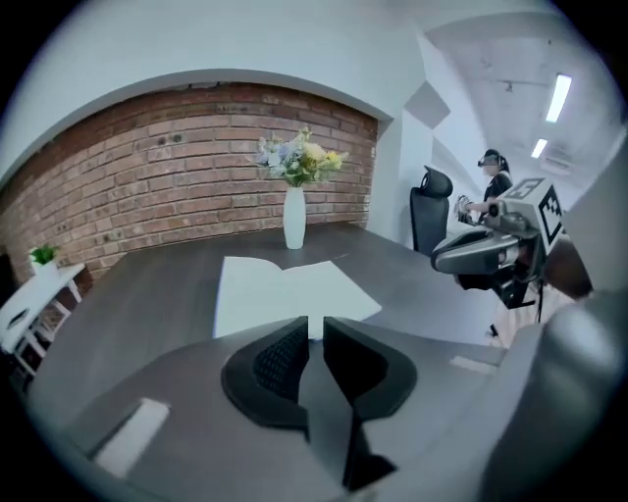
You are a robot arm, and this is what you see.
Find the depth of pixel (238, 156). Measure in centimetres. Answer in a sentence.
Pixel (238, 156) sits 52.7 cm from the camera.
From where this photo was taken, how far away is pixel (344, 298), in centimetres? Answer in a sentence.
From the lens, pixel (344, 298) is about 30.1 cm away.
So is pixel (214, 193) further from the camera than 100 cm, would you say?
No
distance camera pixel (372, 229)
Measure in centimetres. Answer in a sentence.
The range from the camera to pixel (372, 229) is 100.0 cm.
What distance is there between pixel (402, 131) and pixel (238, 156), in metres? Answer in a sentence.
The segment joining pixel (402, 131) and pixel (238, 156) has a length of 0.872 m.
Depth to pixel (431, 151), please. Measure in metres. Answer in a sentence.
From where the picture was taken, pixel (431, 151) is about 0.796 m away.
